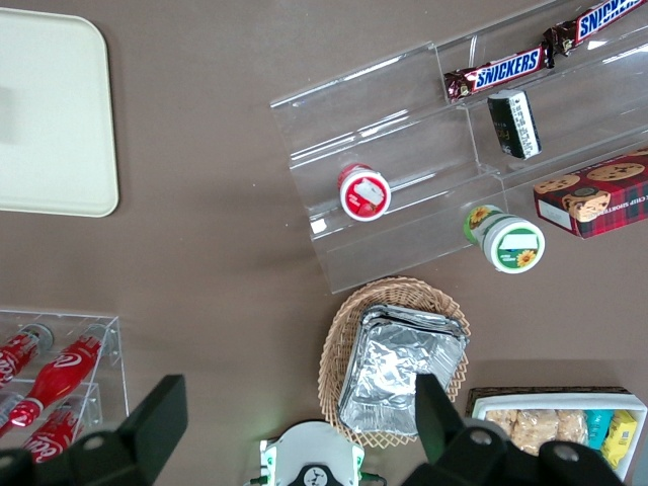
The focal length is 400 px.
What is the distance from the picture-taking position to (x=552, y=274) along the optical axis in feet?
2.087

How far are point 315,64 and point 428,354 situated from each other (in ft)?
1.393

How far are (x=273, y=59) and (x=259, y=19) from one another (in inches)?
1.86

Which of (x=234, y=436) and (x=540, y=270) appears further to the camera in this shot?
(x=234, y=436)

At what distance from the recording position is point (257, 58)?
1.698 ft

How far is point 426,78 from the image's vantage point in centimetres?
53.6

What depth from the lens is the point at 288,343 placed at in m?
0.653

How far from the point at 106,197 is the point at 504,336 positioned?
64.7cm

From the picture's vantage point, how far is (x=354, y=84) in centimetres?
53.0

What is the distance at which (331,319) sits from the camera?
64.3 centimetres

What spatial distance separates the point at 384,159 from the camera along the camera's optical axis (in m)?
0.566

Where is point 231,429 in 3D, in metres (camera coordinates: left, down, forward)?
(0.170, 0.328, 0.696)

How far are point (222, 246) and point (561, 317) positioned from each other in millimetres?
555

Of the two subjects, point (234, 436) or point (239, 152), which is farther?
point (234, 436)

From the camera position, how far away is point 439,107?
0.545 metres

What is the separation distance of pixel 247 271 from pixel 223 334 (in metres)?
0.117

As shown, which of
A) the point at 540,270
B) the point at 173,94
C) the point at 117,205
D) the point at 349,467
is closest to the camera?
the point at 173,94

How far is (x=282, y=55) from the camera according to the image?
0.518 meters

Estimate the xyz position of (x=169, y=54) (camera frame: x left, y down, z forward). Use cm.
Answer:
(20.3, -23.5, 51.1)

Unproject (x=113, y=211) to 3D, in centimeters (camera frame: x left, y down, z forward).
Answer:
(30.6, -4.1, 57.2)

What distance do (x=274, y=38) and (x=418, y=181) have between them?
0.270 meters

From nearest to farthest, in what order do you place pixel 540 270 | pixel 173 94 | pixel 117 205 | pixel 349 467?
pixel 173 94, pixel 117 205, pixel 540 270, pixel 349 467

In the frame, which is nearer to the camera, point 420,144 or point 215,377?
point 420,144
